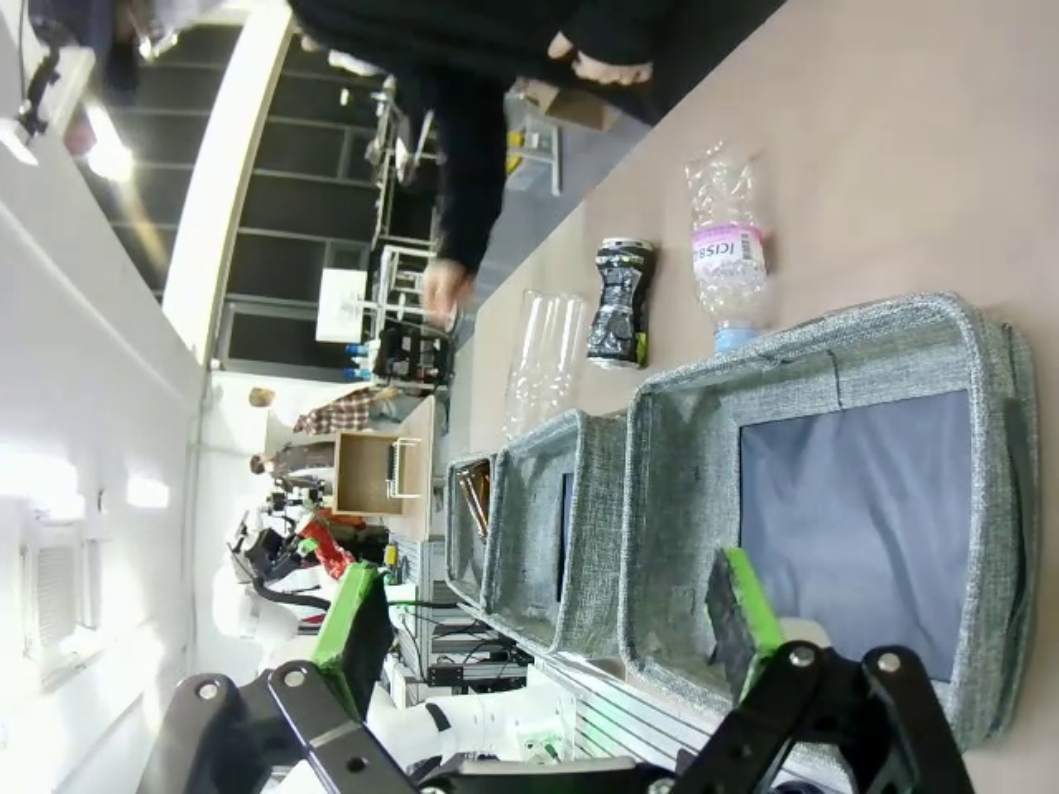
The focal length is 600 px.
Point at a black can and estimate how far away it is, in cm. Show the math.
Location: (619, 300)
Edges: (616, 364), (628, 240)
Size in the image = sqrt((628 - 616)^2 + (364 - 240)^2) = 125 px
Physical size ≈ 12.4 cm
Distance = focal length * physical size / size in the image = 600 * 12.4 / 125 = 59.5 cm
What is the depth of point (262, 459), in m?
4.976
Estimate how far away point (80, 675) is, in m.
2.378
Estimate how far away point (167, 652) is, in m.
4.089
